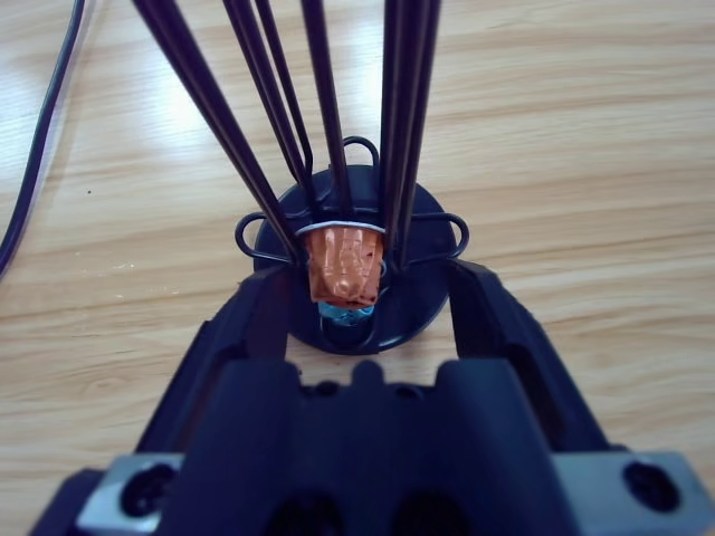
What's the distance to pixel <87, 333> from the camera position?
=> 7.0 inches
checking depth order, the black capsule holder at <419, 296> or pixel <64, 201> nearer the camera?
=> the black capsule holder at <419, 296>
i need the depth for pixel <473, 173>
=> 8.0 inches
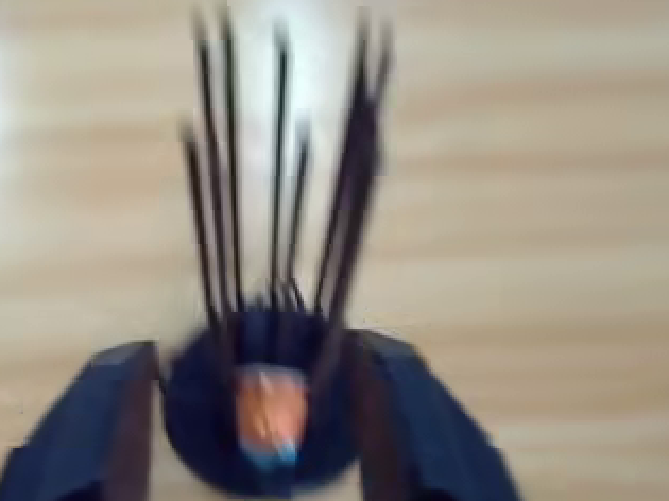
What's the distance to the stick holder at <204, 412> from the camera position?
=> 11.7 inches
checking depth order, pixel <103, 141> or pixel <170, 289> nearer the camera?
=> pixel <170, 289>
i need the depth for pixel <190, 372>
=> 12.2 inches
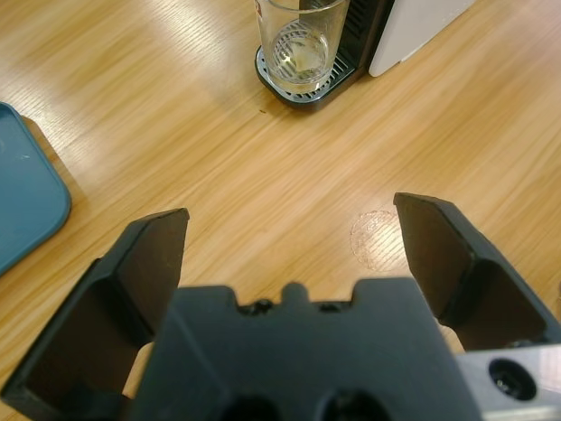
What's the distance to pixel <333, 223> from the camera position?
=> 10.2 inches
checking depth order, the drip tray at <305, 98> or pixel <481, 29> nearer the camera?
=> the drip tray at <305, 98>
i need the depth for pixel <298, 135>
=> 11.1 inches
